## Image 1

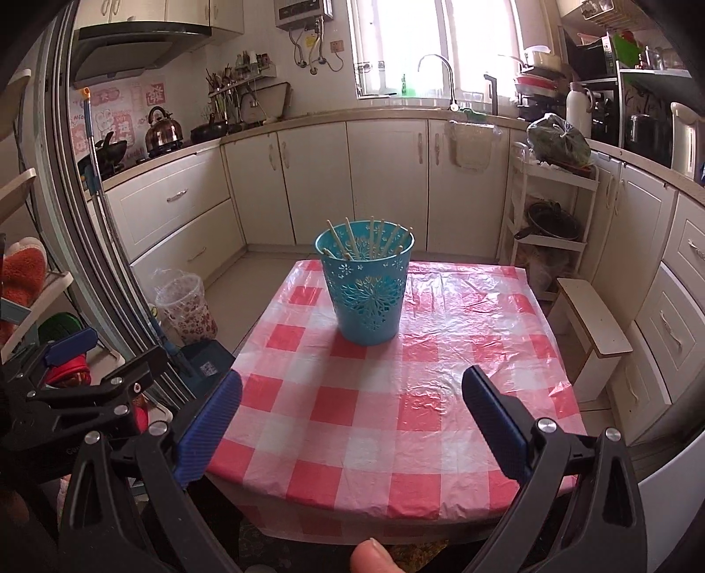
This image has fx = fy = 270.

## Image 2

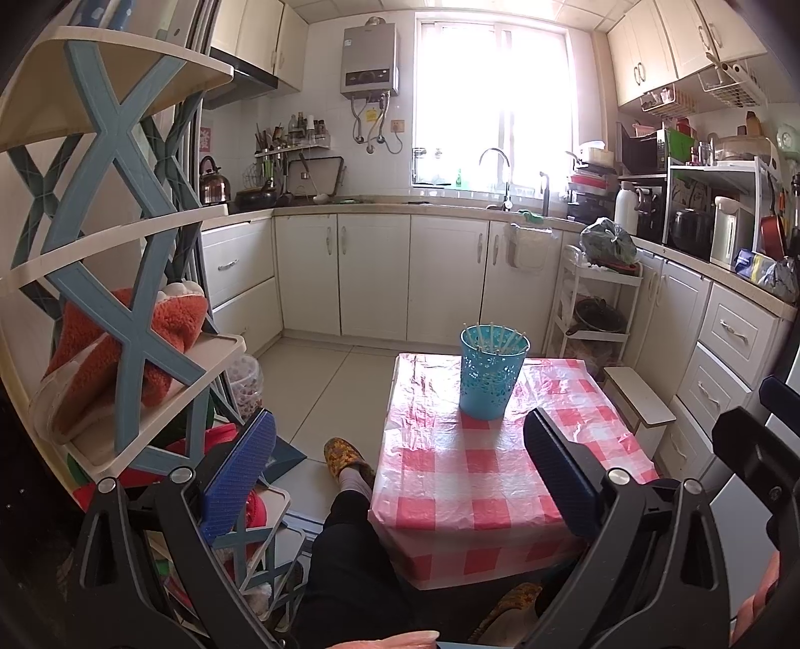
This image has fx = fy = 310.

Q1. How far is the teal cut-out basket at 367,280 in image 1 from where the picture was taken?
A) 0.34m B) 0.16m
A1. A

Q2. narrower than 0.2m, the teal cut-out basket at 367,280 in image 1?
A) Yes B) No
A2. A

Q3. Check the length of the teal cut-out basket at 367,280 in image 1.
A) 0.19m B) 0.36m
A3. A

